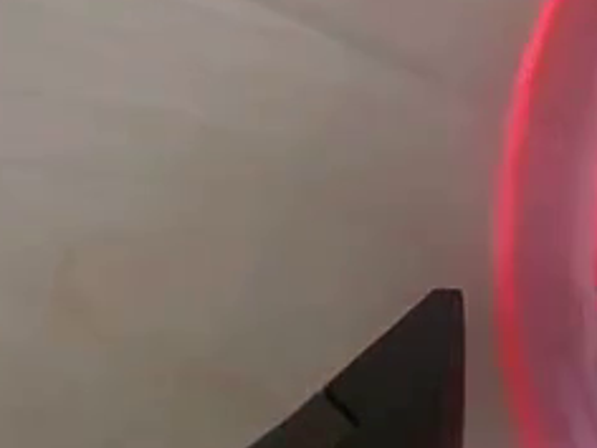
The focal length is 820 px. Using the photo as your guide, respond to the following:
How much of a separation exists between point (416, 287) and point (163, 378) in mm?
36

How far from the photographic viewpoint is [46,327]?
0.12 m

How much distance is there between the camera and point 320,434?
68 mm

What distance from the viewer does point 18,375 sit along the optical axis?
0.377 feet

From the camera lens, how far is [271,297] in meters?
0.11

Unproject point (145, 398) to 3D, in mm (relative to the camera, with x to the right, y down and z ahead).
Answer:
(-19, 23, 114)

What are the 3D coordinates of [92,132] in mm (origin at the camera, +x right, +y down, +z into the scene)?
(-26, -12, 114)

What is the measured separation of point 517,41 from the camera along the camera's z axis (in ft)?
0.36

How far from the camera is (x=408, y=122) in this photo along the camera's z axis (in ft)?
0.37

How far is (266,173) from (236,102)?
0.01m

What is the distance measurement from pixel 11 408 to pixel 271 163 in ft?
0.15

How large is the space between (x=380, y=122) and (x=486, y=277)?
0.03 meters

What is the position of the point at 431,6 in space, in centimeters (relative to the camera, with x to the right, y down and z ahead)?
(1.9, -3.0, 11.2)

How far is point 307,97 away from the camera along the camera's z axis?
11.3 centimetres

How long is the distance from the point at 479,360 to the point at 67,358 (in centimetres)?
5.5

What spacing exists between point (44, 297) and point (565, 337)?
70 mm

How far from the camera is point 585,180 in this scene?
4.39 inches

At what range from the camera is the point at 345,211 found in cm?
11.3
